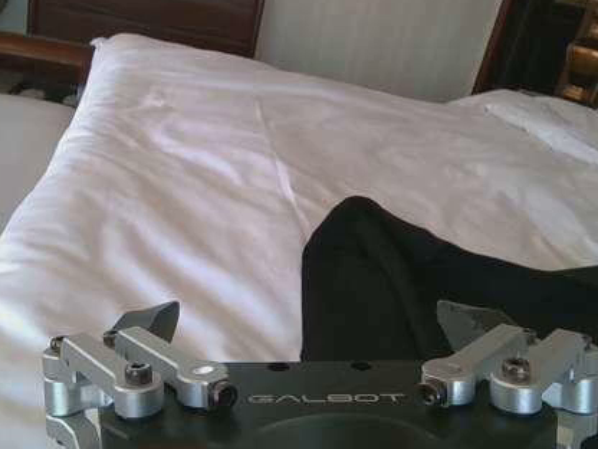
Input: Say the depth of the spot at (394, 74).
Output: 12.0 ft
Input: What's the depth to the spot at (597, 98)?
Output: 8.3 ft
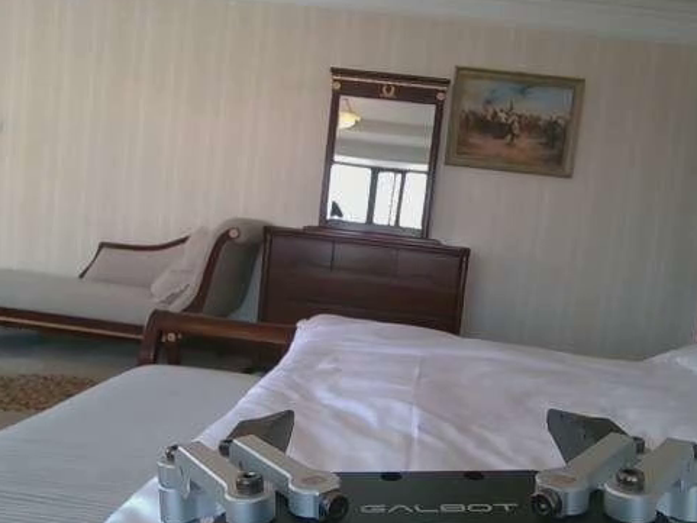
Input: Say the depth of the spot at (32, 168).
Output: 12.8 ft
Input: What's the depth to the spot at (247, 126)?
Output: 12.3 ft
